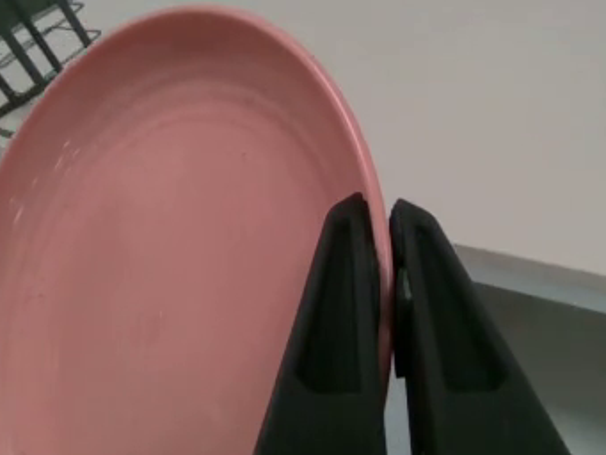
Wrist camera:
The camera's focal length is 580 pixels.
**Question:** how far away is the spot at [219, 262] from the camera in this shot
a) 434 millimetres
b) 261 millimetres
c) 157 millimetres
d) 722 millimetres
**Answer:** c

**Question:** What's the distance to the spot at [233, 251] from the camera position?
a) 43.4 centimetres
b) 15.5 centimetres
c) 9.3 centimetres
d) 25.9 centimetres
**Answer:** b

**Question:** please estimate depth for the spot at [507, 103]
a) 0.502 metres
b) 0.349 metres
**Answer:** a

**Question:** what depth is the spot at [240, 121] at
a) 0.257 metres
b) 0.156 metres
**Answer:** b

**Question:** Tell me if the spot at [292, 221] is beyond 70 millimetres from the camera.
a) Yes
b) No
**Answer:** a

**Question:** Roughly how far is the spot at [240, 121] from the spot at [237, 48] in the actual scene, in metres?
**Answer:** 0.019 metres

